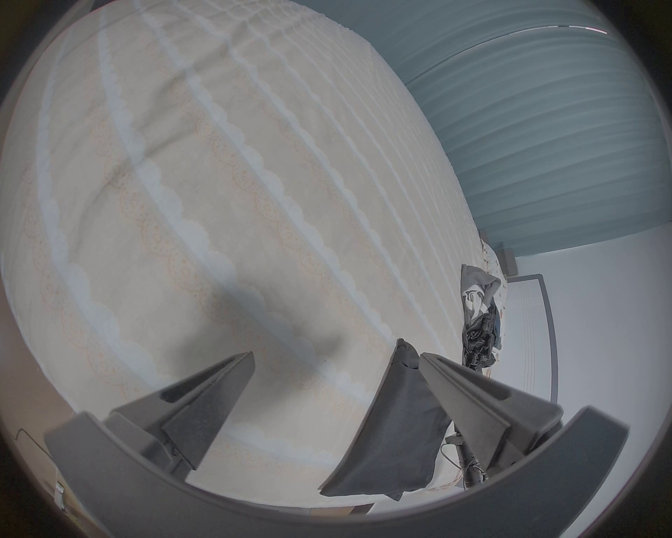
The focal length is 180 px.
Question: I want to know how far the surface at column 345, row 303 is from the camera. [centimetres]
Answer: 17.2 cm.

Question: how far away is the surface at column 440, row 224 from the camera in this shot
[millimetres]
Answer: 423 mm.

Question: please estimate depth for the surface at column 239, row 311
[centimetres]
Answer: 11.1 cm.

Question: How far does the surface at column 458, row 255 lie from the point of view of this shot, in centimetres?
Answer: 51.0 cm.

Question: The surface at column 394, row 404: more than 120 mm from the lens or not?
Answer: Yes.

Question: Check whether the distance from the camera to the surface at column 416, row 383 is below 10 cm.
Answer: No.

